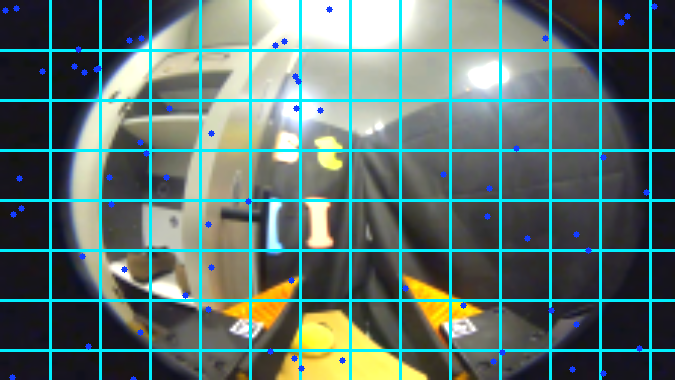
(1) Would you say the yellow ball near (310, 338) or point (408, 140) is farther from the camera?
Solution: Point (408, 140)
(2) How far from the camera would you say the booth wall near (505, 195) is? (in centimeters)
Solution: Roughly 49.0 centimetres
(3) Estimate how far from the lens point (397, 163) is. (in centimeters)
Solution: Roughly 107.6 centimetres
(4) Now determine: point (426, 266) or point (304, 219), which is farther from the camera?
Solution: Point (304, 219)
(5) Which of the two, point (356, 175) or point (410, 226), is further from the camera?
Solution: Point (356, 175)
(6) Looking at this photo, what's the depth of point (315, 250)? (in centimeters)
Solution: Roughly 102.7 centimetres
